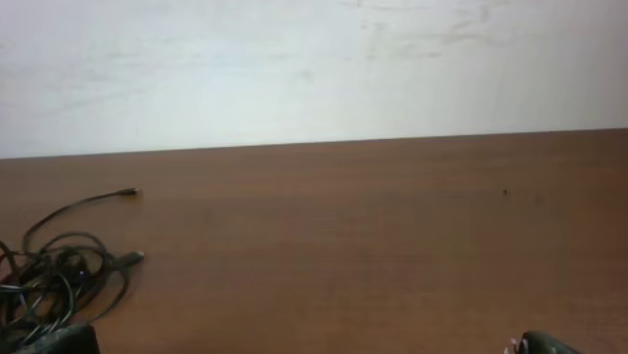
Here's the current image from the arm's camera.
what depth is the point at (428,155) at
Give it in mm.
About 561 mm
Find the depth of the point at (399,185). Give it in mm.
About 500 mm
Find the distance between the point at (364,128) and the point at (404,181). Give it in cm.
About 14.0 cm
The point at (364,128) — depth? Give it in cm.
About 62.4 cm
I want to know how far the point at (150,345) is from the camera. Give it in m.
About 0.322 m
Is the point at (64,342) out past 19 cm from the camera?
Nope
